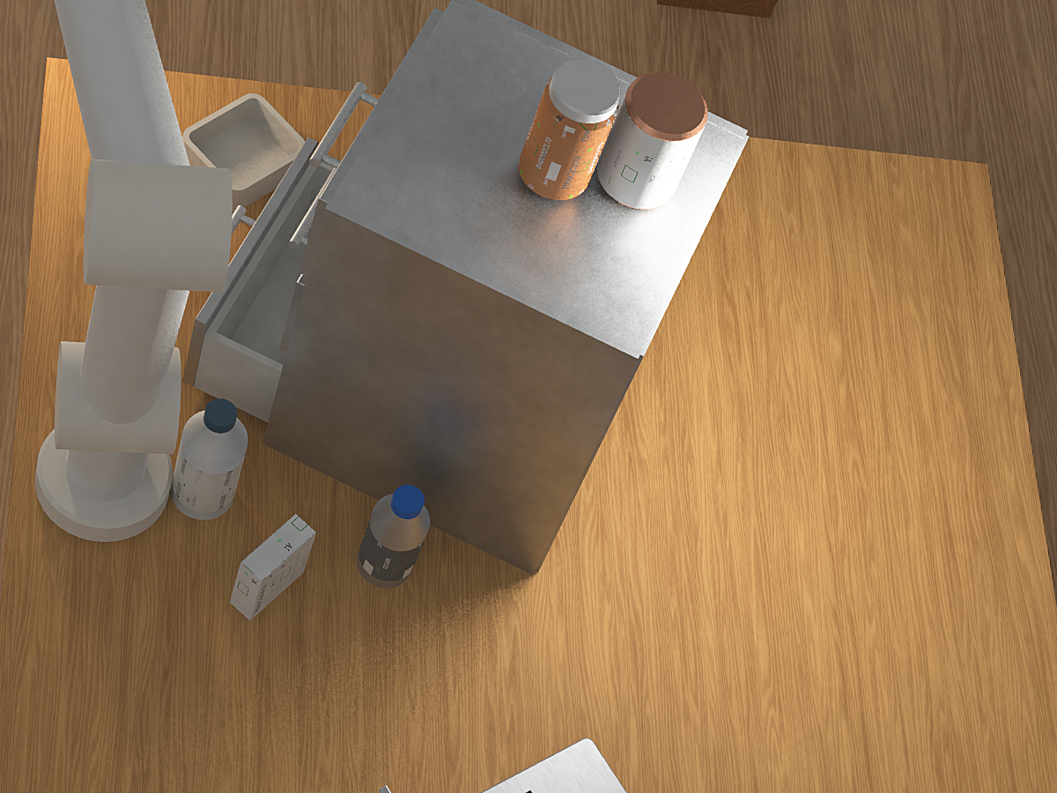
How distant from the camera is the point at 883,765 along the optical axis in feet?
8.193

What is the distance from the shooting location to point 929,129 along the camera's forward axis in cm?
395.7

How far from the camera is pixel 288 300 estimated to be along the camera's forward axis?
8.557 ft

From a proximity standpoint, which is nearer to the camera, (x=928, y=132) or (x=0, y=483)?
(x=0, y=483)

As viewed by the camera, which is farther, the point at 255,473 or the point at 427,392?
the point at 255,473

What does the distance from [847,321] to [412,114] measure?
2.290 feet

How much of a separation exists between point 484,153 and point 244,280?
35.0cm

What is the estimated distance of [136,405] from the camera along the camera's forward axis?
2.253 meters

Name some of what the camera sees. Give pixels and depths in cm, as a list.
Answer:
- box [272, 566]: 236.6 cm
- bottle [209, 461]: 238.0 cm

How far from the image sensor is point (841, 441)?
8.817 ft

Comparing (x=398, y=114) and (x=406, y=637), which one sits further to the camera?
(x=406, y=637)

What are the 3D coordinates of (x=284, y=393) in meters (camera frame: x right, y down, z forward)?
(-0.234, -0.003, 2.443)

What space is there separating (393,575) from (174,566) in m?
0.209

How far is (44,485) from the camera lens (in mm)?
2414

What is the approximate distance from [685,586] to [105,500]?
22.98 inches

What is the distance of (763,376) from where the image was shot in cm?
270.9

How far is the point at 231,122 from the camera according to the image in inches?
106.78

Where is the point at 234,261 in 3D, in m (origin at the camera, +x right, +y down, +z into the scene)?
(-0.286, -0.132, 2.479)
